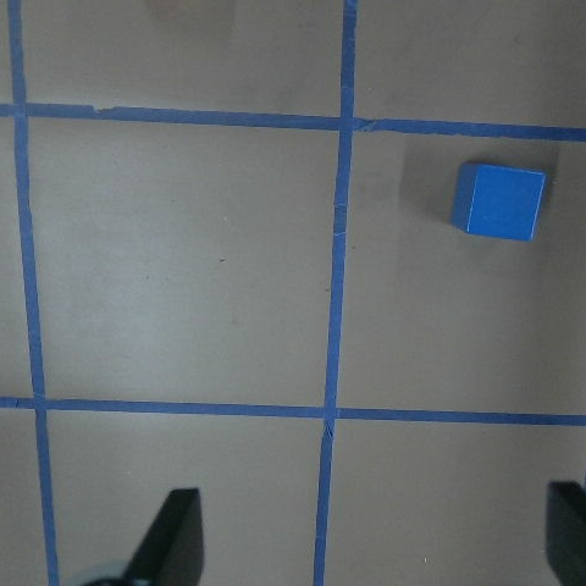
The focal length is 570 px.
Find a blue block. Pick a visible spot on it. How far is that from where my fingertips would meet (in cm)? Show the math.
Where the fingertips would meet: at (370, 497), depth ≈ 16.0 cm
Blue block: at (498, 198), depth ≈ 40.2 cm
Forward = object depth - fingertip depth = 40.2 - 16.0 = 24.2 cm
Right of the fingertips ≈ 10.9 cm
Down from the fingertips ≈ -12.5 cm
Distance = sqrt(forward^2 + right^2 + down^2) = sqrt(24.2^2 + 10.9^2 + (-12.5)^2) = 29.3 cm
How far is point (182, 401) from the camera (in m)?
0.49
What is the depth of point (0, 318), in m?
0.46
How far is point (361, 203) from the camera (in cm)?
45.0
